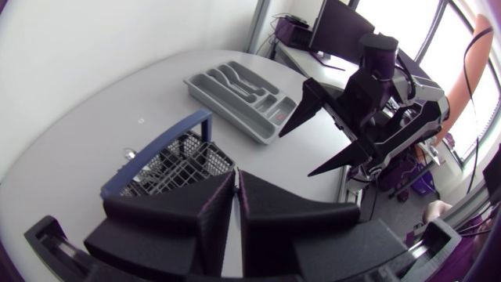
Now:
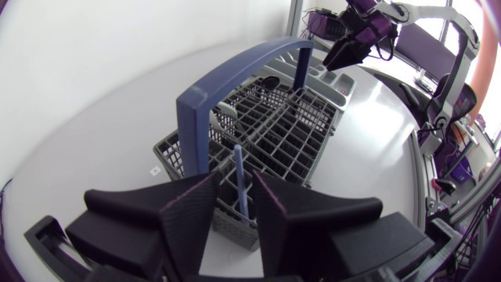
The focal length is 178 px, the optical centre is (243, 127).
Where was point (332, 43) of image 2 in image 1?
[294, 52]
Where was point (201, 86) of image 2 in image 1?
[108, 191]
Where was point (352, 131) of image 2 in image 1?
[277, 161]
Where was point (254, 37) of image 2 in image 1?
[214, 43]
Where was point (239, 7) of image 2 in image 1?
[200, 16]
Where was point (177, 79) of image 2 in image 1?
[129, 99]
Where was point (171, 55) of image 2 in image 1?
[128, 68]
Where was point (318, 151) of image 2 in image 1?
hidden
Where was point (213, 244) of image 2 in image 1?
hidden
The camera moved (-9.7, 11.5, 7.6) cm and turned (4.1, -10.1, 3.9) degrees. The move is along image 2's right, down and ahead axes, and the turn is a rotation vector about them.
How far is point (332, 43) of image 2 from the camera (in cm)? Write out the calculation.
Same point in image 1: (294, 52)
Lens distortion: too large to triangulate
Estimated depth ≈ 114.9 cm
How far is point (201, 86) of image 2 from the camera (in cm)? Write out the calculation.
Same point in image 1: (108, 191)
Lens distortion: too large to triangulate
Estimated depth ≈ 9.2 cm
